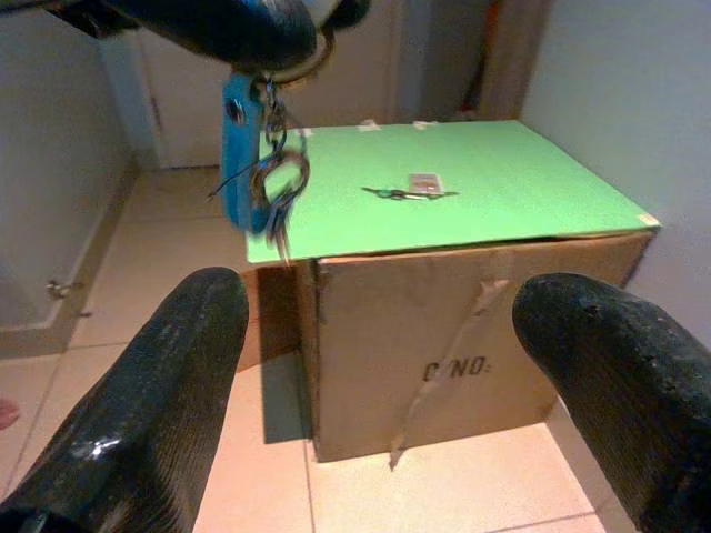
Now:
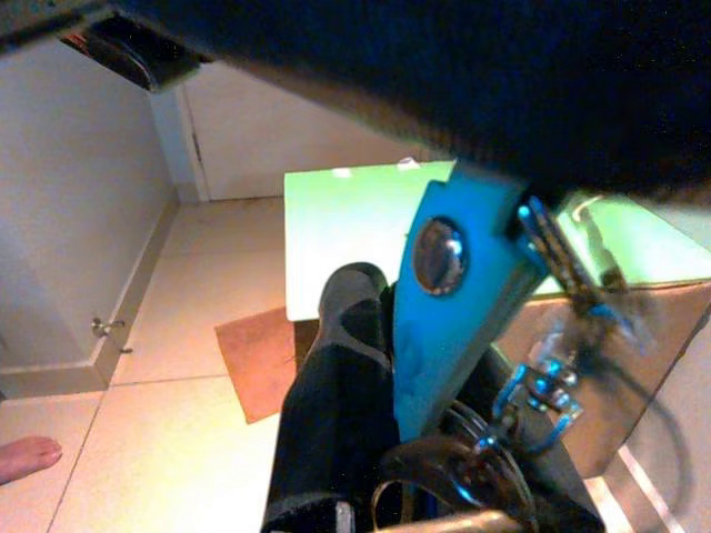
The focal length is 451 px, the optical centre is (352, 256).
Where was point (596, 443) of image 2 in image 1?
[539, 387]
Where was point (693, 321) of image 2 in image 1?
[624, 268]
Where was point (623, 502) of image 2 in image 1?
[562, 440]
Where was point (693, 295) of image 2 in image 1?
[623, 243]
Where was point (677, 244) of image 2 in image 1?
[612, 199]
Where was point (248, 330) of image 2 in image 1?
hidden
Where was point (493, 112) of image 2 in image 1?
moved
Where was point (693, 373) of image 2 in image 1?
hidden
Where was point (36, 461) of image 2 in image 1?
out of view
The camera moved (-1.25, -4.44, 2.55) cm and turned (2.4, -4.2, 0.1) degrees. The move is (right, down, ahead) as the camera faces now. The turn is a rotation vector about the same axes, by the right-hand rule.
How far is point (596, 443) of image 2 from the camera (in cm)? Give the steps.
In image 1: (539, 387)
Lens distortion: small
Without the rotation = (539, 387) rotated by (-2.4, 4.2, -0.1) degrees = (582, 412)
Disparity in y = 412 - 443 = -31 px
Pixels from centre = 412 - 256 = 156 px
Depth = (focal length · move down - pixels from centre · move ahead) / disparity = (451 · (-4.44) - 156 · 2.55) / (-31) = (-2002.44 - 397.8) / (-31) = -2400.24 / (-31) = 77.4 cm
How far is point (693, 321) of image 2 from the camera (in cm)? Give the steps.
In image 1: (624, 268)
Lens distortion: small
Without the rotation = (624, 268) rotated by (-2.4, 4.2, -0.1) degrees = (672, 287)
Disparity in y = 287 - 321 = -34 px
Pixels from centre = 287 - 256 = 31 px
Depth = (focal length · move down - pixels from centre · move ahead) / disparity = (451 · (-4.44) - 31 · 2.55) / (-34) = (-2002.44 - 79.05) / (-34) = -2081.49 / (-34) = 61.2 cm
